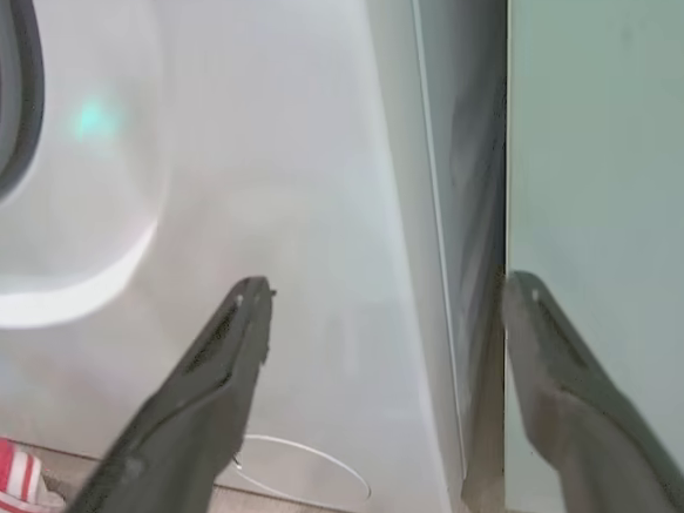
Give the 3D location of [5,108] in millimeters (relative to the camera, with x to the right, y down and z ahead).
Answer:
(-149, -65, 255)

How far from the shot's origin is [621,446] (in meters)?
0.070

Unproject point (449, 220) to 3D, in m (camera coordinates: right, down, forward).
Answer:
(0.047, -0.015, 0.246)

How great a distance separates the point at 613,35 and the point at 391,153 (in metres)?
0.077

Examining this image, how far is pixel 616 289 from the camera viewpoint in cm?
21.4

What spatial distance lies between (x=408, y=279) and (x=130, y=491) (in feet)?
0.581

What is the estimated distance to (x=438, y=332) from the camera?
278 millimetres

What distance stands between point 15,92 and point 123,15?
0.078 meters

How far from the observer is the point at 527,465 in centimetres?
34.0

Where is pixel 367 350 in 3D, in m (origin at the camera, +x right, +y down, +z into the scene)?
(0.013, 0.045, 0.281)

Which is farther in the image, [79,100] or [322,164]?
[79,100]

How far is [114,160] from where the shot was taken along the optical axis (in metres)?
0.262

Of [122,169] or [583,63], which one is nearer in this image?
[583,63]

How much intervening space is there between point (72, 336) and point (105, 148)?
0.152m

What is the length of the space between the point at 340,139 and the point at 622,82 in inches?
3.49

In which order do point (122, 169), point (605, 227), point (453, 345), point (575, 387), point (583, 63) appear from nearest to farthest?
point (575, 387) → point (583, 63) → point (605, 227) → point (122, 169) → point (453, 345)

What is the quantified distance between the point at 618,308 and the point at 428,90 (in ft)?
0.372

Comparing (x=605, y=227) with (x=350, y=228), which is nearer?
(x=605, y=227)

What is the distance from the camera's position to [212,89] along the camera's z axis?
19.1 centimetres

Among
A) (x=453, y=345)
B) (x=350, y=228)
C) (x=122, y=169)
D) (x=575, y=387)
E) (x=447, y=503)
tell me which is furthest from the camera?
(x=447, y=503)

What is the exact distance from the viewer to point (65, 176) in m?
0.284

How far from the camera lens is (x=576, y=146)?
0.568 feet

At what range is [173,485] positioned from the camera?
0.229ft
